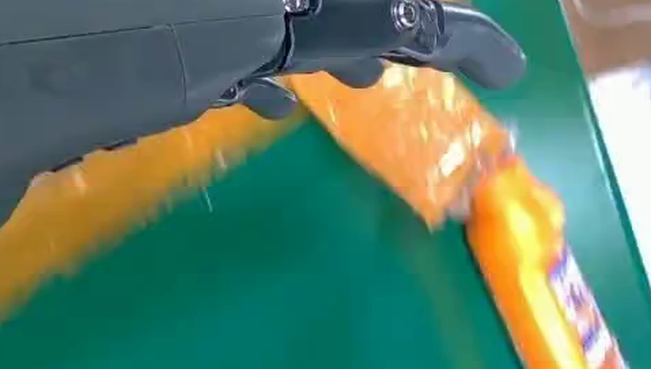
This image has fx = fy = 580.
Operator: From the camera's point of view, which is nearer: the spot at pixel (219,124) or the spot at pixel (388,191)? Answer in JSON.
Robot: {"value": "spot at pixel (219,124)"}
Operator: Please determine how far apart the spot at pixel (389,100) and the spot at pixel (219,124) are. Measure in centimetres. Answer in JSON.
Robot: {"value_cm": 10.2}
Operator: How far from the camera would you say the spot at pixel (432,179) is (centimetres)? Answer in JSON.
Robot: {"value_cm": 32.9}
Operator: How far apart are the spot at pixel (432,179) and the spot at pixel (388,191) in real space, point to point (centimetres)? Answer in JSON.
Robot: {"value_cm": 5.9}
